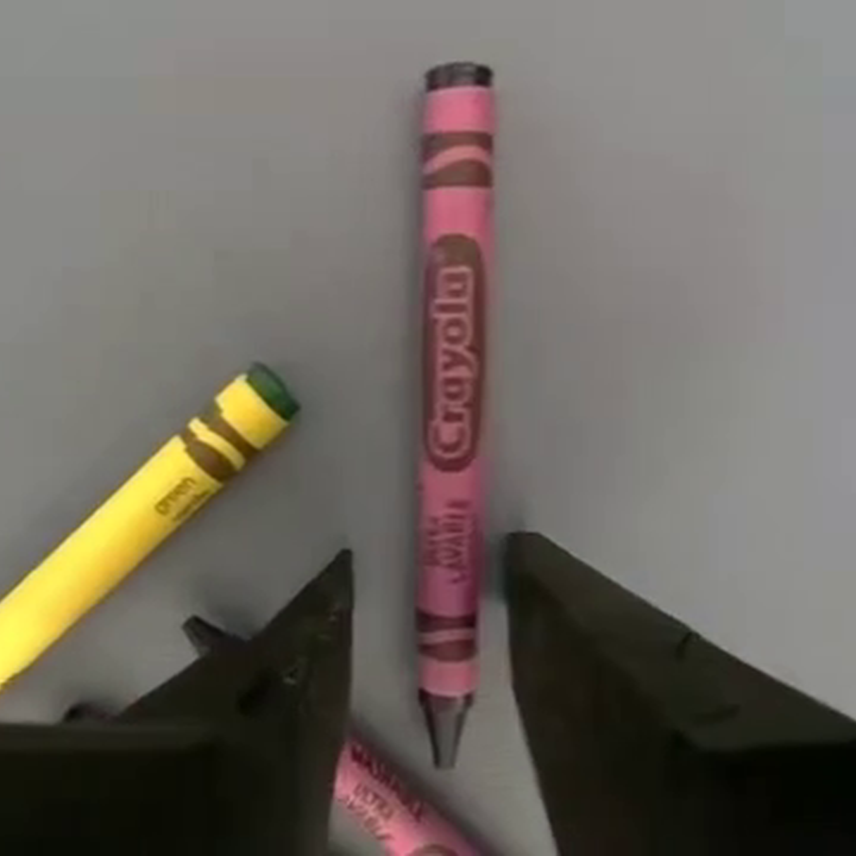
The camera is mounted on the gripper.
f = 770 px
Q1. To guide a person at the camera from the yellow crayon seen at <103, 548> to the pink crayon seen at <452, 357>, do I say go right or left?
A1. right

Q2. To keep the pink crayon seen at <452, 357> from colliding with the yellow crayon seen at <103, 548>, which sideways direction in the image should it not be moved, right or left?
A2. left

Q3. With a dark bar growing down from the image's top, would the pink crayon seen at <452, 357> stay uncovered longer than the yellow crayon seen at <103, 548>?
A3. no

